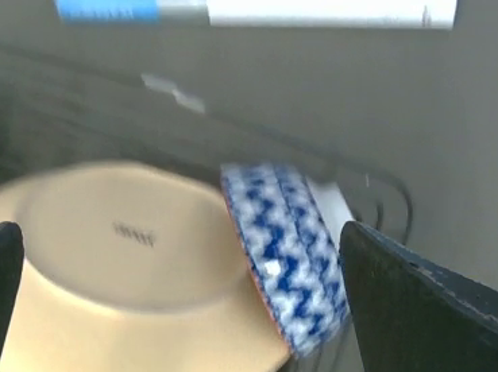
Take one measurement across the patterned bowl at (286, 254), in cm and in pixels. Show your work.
Actual size: about 9.4 cm
Opposite edges: (273, 165), (334, 334)
Apparent size = sqrt((334 - 273)^2 + (334 - 165)^2) = 180 px
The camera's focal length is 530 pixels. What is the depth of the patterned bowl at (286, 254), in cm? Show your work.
Distance = focal length * actual size / apparent size = 530 * 9.4 / 180 = 27.7 cm
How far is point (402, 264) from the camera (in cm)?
10.8
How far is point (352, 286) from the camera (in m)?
0.137
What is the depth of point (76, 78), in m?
0.440
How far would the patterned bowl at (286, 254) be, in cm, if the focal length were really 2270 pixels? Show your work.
Distance = focal length * actual size / apparent size = 2270 * 9.4 / 180 = 118.5 cm
